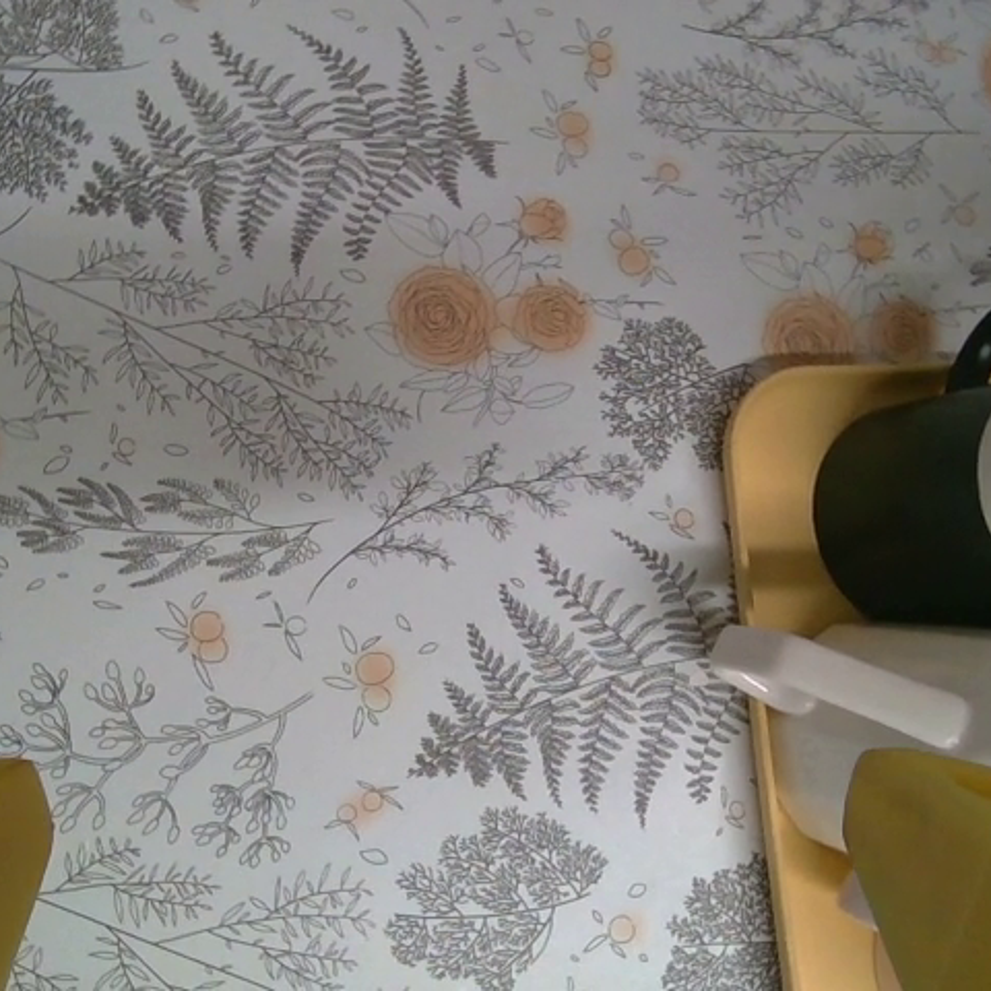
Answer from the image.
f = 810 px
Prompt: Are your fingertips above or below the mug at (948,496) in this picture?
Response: In the picture, the fingertips are below the mug at (948,496).

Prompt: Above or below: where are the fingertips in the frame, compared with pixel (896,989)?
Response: The fingertips appear above pixel (896,989) in the frame.

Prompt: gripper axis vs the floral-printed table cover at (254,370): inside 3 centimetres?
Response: No.

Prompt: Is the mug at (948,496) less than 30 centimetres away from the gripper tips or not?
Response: Yes.

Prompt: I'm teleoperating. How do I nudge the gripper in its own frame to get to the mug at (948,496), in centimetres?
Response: Move the gripper 15.7 centimetres right, 3.5 centimetres down and 15.1 centimetres forward.

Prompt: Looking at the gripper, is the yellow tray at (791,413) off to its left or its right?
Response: I'd say right.

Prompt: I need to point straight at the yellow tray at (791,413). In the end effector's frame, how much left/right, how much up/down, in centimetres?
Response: You'd move 13.4 centimetres right and 3.2 centimetres down.

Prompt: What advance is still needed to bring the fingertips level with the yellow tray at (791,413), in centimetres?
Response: The yellow tray at (791,413): 21.8 centimetres.

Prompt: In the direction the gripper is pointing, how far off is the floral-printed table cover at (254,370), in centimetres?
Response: Around 20.6 centimetres forward.

